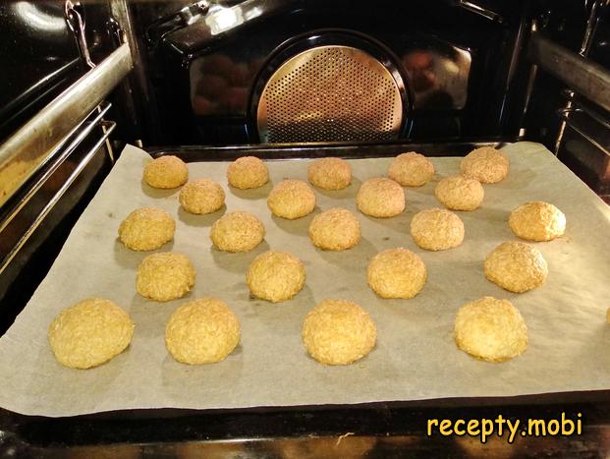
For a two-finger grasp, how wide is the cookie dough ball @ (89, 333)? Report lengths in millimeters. 48 mm
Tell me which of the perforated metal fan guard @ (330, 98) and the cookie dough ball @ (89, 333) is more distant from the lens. the perforated metal fan guard
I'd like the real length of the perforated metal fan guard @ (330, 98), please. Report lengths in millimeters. 138 mm
